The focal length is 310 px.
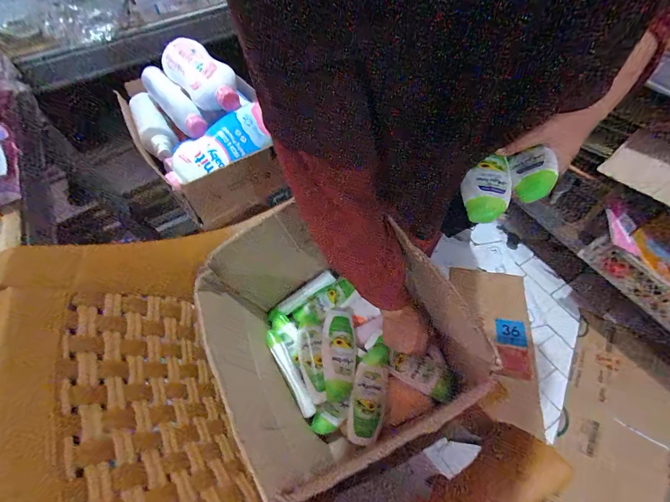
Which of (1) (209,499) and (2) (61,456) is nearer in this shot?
(2) (61,456)

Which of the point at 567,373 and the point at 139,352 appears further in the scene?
the point at 567,373

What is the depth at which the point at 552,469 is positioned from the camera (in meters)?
0.383

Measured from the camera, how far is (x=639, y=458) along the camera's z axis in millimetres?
878

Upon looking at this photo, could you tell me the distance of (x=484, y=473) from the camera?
42.2cm

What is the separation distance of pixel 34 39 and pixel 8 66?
96mm

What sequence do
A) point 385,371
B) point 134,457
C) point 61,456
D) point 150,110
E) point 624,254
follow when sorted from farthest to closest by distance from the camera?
point 624,254
point 150,110
point 385,371
point 134,457
point 61,456

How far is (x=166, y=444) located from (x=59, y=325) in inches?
7.32

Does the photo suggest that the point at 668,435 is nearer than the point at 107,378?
No

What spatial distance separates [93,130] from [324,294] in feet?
2.425

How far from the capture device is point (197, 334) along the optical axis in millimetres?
509

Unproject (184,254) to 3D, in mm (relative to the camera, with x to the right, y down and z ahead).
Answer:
(-263, 6, 535)

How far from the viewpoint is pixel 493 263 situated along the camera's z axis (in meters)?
1.217

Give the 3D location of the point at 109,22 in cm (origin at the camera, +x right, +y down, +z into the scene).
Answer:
(-51.4, -52.2, 69.6)

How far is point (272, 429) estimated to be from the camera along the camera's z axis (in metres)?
0.513

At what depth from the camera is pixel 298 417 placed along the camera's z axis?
0.550 metres

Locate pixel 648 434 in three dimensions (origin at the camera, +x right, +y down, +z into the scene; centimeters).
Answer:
(93.2, 54.4, 90.6)

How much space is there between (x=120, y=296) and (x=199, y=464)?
24.3 cm

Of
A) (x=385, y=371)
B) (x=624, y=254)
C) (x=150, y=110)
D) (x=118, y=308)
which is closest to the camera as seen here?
(x=118, y=308)

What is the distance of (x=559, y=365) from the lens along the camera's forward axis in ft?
3.336

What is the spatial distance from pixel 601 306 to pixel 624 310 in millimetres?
61

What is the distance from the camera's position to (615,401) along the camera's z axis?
965mm

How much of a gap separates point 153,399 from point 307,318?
313mm
